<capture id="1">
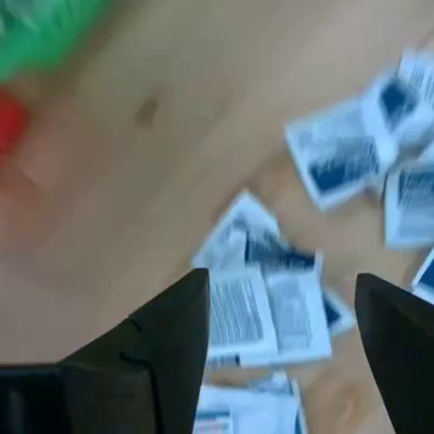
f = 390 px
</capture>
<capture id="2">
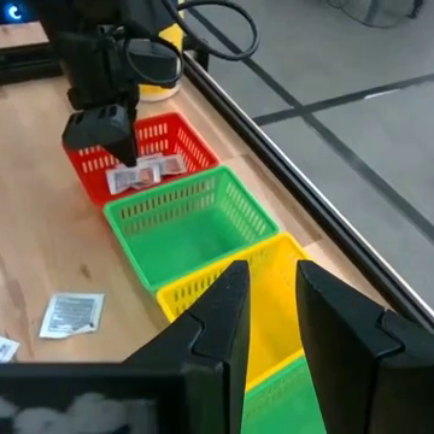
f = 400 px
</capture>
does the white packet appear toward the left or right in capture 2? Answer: left
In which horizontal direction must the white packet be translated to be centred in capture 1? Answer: left
